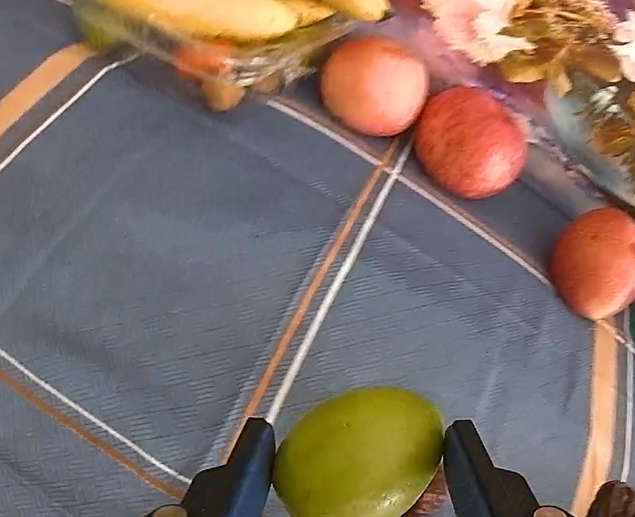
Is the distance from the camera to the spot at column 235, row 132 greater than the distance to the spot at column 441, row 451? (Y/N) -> Y.
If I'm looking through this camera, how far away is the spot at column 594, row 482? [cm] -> 22.5 cm.
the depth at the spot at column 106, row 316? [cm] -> 19.2 cm.
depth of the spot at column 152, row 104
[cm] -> 25.8 cm.
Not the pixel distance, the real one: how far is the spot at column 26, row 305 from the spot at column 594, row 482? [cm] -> 33.3 cm.
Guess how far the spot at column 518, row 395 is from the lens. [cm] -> 23.9 cm.
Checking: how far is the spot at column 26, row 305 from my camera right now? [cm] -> 18.1 cm.
